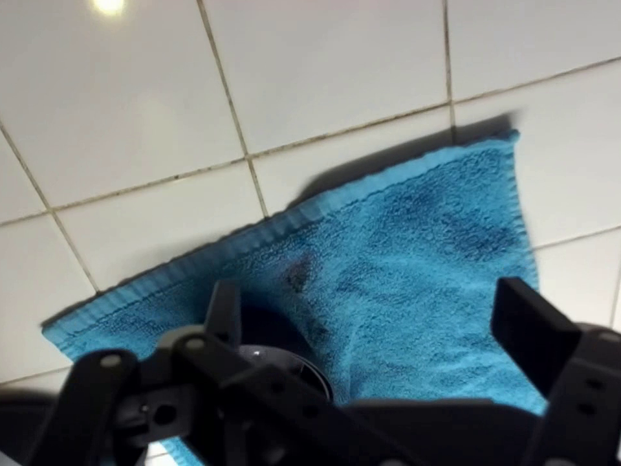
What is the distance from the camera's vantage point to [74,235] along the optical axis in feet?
0.843

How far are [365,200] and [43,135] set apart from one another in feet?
0.560

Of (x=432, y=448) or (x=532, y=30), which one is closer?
(x=432, y=448)

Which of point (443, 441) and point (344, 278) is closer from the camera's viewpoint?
point (443, 441)

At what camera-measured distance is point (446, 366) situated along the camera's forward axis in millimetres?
352

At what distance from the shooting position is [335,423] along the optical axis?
8.2cm

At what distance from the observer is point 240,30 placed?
217mm

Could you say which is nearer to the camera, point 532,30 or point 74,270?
point 532,30

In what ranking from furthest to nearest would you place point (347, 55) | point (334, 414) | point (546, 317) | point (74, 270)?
point (74, 270) > point (347, 55) > point (546, 317) > point (334, 414)

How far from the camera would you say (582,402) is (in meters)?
0.090

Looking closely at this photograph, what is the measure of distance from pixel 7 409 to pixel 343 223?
25.3 cm

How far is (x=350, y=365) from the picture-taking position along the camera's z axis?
1.097 feet

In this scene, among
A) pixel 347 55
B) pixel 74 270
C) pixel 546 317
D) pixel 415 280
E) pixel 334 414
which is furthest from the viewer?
pixel 415 280

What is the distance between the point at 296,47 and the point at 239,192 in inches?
3.18

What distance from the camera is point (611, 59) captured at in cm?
25.4

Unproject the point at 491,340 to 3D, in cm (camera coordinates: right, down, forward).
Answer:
(12.7, 7.6, 34.4)

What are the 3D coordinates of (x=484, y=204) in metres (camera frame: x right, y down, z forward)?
(0.101, -0.016, 0.284)

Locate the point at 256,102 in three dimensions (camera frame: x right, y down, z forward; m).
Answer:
(-0.027, -0.065, 0.235)

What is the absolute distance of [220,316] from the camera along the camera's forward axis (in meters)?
0.129

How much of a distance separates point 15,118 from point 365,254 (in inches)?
7.92

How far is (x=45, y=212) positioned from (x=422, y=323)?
0.244 m

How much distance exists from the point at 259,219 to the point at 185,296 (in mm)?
67

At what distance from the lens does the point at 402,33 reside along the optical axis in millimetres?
230
